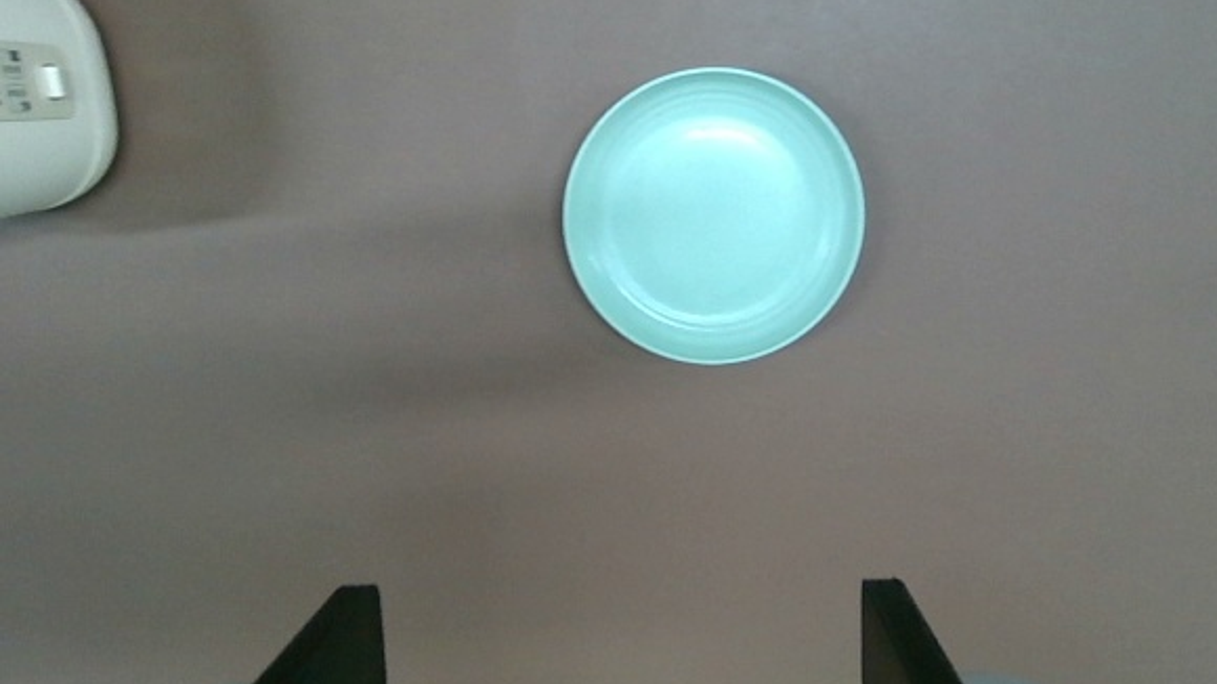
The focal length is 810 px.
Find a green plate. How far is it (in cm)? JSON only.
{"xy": [716, 187], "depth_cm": 53.8}
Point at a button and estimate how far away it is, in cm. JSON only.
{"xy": [53, 89], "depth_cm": 47.1}
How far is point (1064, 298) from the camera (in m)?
0.562
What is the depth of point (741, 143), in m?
0.531
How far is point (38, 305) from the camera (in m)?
0.565
